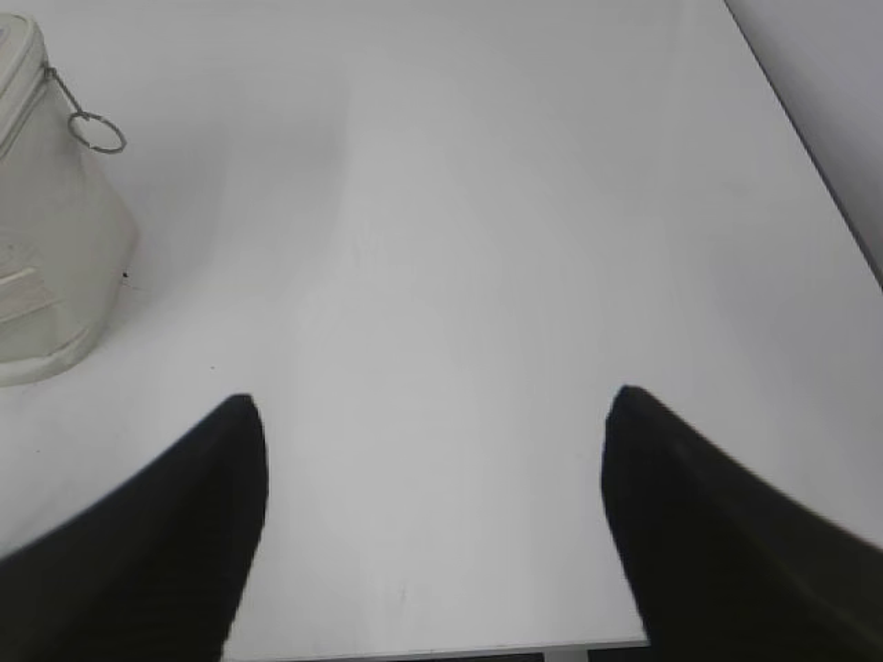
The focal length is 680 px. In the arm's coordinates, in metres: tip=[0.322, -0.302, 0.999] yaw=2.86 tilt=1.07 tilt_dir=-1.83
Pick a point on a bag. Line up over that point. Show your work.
Bag: at (48, 233)
Spot straight below the gripper: below the image
Offset right in the image ≈ -0.185 m
Offset up in the image ≈ 0.173 m
Image right, in the arm's axes = (cos(yaw), sin(yaw)) = (cos(2.86), sin(2.86)) = (-0.961, 0.278)
Image up, in the arm's axes = (-sin(yaw), cos(yaw)) = (-0.278, -0.961)
Move = offset right · image right + offset up · image up = -0.185 · (-0.961, 0.278) + 0.173 · (-0.278, -0.961) = (0.130, -0.218) m
Target = tip + move = (0.322, -0.302) + (0.130, -0.218) = (0.452, -0.520) m
Distance to move = √(0.130² + (-0.218)²) = 0.254 m
Lined up before moving (within 0.02 m)? 0.254 ≥ 0.02, so no
